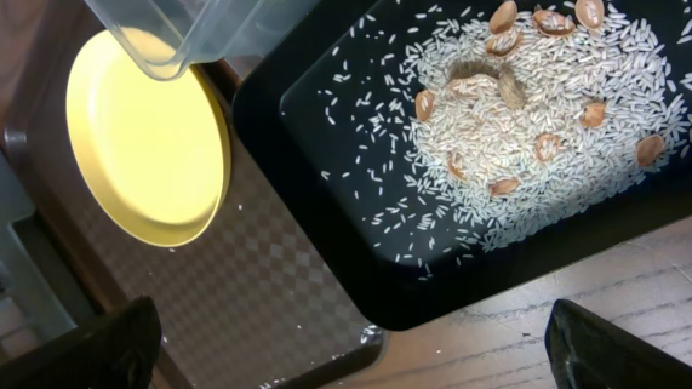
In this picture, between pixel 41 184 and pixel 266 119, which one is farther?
pixel 41 184

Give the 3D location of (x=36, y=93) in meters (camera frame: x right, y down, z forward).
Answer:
(-0.319, -0.104, 0.402)

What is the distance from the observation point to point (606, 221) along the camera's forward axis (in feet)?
0.68

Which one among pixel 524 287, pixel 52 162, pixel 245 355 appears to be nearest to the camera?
pixel 524 287

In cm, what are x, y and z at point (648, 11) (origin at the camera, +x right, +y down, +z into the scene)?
(14.2, -8.6, 18.0)

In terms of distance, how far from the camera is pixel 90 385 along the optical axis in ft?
0.24

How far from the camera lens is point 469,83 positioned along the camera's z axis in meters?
0.22

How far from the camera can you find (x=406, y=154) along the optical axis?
252 millimetres

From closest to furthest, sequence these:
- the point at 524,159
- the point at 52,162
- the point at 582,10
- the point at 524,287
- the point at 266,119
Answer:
the point at 582,10, the point at 524,159, the point at 524,287, the point at 266,119, the point at 52,162

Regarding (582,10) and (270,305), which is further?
(270,305)

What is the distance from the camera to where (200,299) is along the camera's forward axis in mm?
387

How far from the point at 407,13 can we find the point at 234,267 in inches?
9.89

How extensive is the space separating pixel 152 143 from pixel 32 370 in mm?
320

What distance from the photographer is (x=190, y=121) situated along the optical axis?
32.2 centimetres

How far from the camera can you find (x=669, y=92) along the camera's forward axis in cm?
18.6

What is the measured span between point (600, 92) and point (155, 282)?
0.42 m

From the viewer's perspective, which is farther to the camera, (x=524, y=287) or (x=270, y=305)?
(x=270, y=305)

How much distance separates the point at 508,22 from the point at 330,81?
0.367 ft

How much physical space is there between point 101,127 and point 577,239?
15.76 inches

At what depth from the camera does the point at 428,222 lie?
26.0 cm

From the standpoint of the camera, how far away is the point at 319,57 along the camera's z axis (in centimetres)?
25.5

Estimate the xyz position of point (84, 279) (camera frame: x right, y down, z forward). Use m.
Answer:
(-0.315, 0.102, 0.472)
